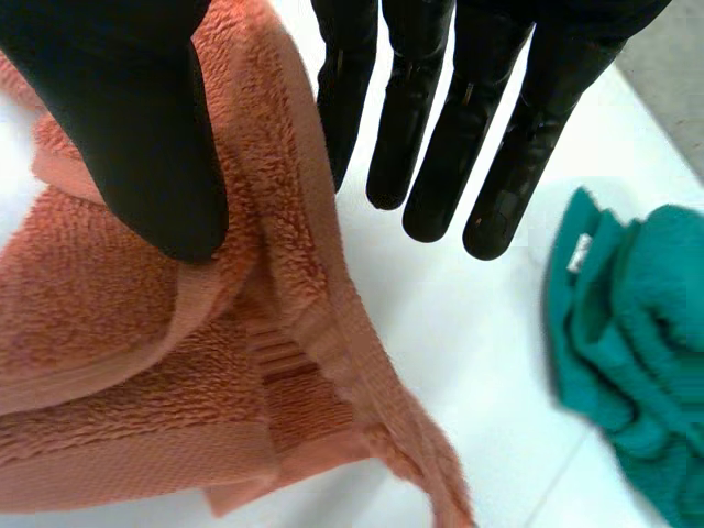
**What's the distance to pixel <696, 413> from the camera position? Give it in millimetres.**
238

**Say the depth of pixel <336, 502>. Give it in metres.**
0.197

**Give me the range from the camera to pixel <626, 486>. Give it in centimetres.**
28.3

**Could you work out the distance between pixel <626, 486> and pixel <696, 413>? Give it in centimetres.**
8.0

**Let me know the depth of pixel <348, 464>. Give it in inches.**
8.0

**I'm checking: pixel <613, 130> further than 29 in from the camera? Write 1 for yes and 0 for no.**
0

